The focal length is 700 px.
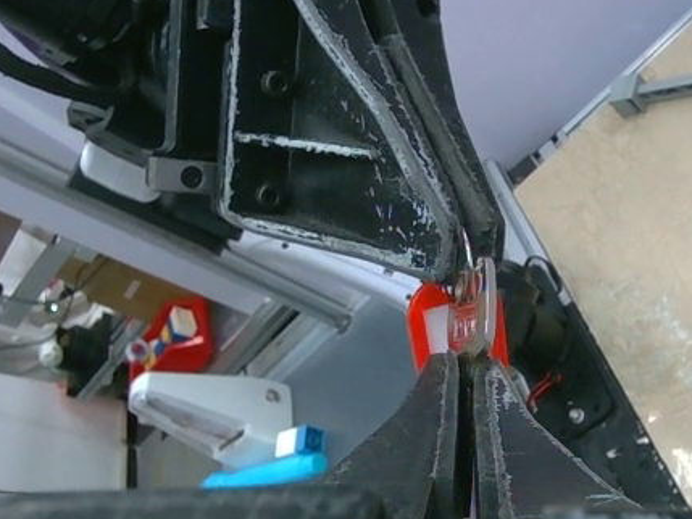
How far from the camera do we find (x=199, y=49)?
0.197 metres

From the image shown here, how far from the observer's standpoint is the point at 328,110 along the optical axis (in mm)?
171

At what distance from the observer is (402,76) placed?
6.67 inches

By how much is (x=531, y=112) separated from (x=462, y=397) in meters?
0.781

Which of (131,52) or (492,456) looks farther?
(131,52)

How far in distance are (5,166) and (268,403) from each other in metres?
0.417

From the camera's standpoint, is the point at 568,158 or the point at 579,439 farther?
the point at 568,158

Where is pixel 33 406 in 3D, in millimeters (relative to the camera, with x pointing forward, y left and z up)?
(2935, 1189, -576)

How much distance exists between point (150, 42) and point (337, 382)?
0.707m

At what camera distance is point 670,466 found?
539 millimetres

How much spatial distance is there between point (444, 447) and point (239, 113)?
11.5cm

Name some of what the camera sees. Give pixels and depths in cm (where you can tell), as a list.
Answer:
- keys [475, 313]: 13.5 cm
- thin silvery keyring [468, 247]

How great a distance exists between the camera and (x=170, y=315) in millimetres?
1327

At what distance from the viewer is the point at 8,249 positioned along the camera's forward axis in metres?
1.228

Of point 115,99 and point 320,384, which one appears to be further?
point 320,384

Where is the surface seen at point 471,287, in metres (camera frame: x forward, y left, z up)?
(0.138, -0.025, -0.006)

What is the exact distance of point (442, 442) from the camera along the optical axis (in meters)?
0.093

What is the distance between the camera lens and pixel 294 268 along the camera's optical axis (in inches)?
36.22
